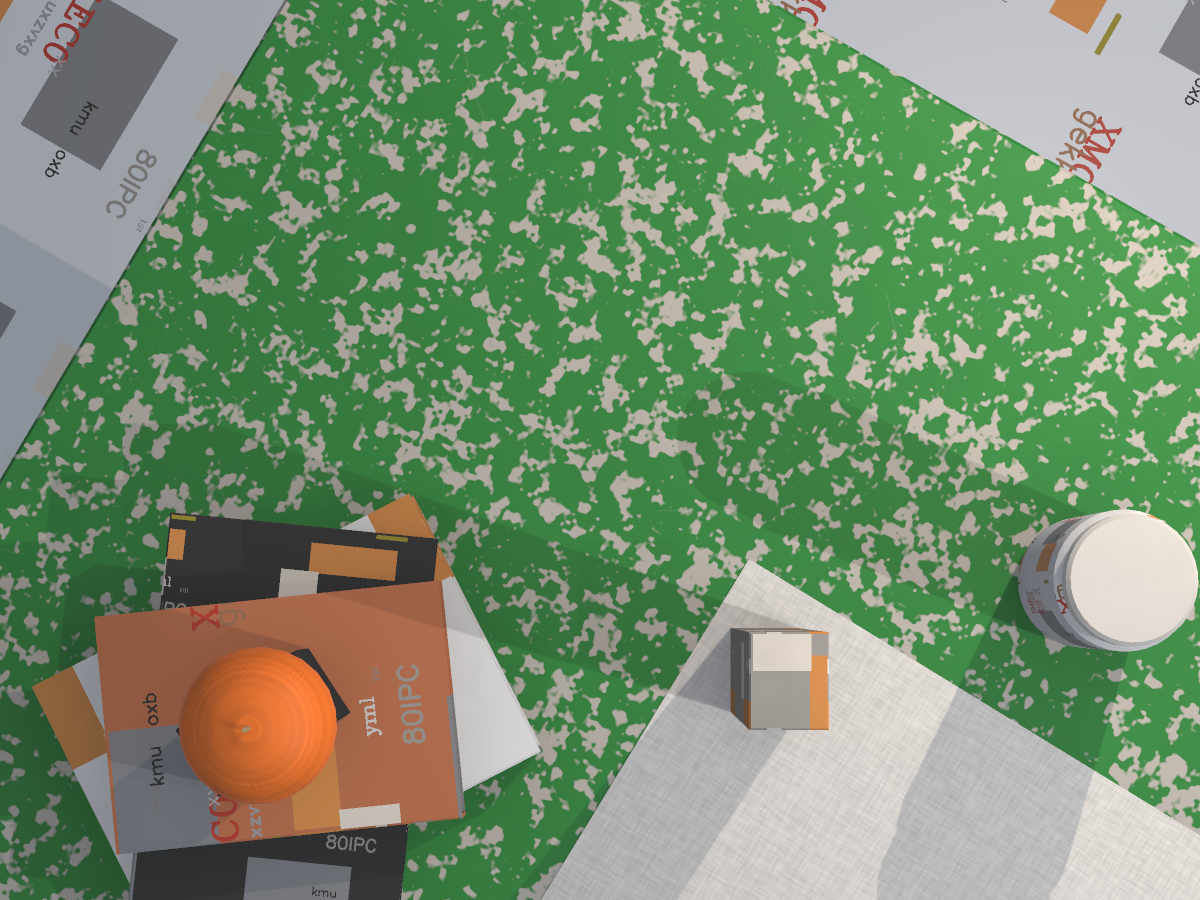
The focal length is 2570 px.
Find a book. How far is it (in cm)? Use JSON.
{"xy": [374, 743], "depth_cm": 128.4}
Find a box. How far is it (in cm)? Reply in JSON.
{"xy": [780, 678], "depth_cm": 115.8}
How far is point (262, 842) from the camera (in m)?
1.305
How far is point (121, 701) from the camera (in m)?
1.286
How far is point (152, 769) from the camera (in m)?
1.284
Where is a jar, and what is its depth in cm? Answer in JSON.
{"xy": [1108, 581], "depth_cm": 121.6}
